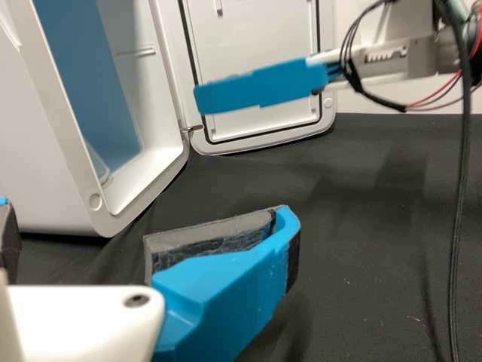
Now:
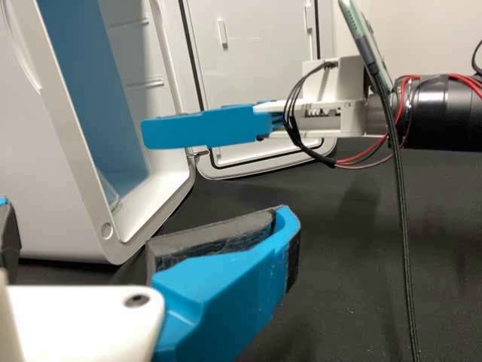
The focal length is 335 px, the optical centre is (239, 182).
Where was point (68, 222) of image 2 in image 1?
[55, 193]
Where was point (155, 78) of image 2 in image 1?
[146, 46]
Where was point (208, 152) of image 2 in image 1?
[202, 127]
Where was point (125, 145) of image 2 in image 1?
[115, 117]
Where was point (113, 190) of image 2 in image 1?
[103, 164]
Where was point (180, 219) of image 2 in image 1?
[173, 195]
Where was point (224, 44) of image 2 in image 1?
[219, 10]
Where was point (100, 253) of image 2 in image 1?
[89, 225]
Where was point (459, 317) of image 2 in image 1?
[461, 287]
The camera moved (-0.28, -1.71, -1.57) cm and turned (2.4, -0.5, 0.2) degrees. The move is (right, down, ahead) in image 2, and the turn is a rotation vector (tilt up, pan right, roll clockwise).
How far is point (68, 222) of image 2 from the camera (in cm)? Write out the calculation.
Same point in image 1: (55, 193)
Lens distortion: small
Corrected for the turn = (55, 193) rotated by (-2.4, 0.5, -0.2) degrees = (58, 208)
Disparity in y = 208 - 222 = -14 px
Pixels from centre = 208 - 182 = 26 px
Depth = (focal length * move down - pixels from centre * move ahead) / disparity = (335 * (-1.71) - 26 * (-1.57)) / (-14) = (-572.85 - (-40.82)) / (-14) = -532.03 / (-14) = 38.0 cm
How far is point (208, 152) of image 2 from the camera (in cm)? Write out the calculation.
Same point in image 1: (202, 127)
Lens distortion: small
Corrected for the turn = (202, 127) rotated by (-2.4, 0.5, -0.2) degrees = (205, 141)
Disparity in y = 141 - 152 = -11 px
Pixels from centre = 141 - 182 = -41 px
Depth = (focal length * move down - pixels from centre * move ahead) / disparity = (335 * (-1.71) - (-41) * (-1.57)) / (-11) = (-572.85 - 64.37) / (-11) = -637.22 / (-11) = 57.9 cm
